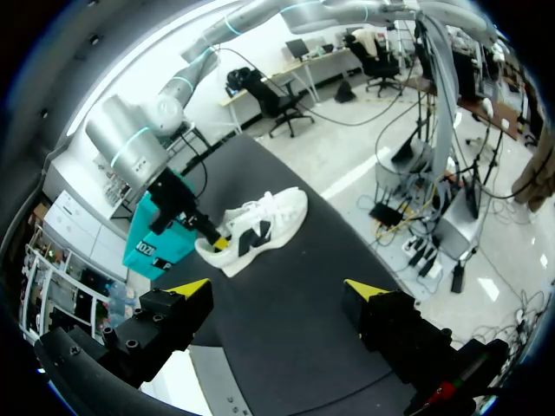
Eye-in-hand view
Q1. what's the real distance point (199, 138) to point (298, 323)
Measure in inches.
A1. 126.4 inches

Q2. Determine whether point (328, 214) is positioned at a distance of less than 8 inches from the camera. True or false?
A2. False

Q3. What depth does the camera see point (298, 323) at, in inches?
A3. 12.1 inches

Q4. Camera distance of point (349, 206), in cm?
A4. 119.0 centimetres

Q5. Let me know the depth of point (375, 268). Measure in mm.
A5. 306 millimetres

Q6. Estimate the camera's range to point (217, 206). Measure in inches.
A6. 25.7 inches

